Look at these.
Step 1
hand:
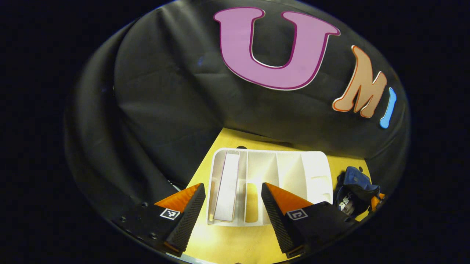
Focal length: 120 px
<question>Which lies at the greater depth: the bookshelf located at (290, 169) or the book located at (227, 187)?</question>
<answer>the bookshelf</answer>
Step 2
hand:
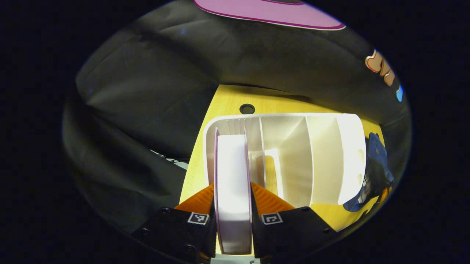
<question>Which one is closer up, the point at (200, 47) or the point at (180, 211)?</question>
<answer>the point at (180, 211)</answer>
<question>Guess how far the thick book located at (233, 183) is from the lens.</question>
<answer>approximately 10.5 centimeters</answer>
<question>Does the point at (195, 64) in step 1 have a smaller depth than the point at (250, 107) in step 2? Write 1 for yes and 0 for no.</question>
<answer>1</answer>
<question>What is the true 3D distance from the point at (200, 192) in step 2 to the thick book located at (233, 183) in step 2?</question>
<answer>approximately 3.8 centimeters</answer>
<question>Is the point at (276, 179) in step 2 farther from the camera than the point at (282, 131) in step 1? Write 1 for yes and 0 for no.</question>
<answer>0</answer>
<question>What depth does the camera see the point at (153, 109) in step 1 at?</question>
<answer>approximately 34.7 centimeters</answer>
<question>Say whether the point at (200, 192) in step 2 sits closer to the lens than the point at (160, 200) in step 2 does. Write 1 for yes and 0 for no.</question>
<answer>1</answer>
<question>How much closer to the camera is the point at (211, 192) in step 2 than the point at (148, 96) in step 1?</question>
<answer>20.4 centimeters</answer>
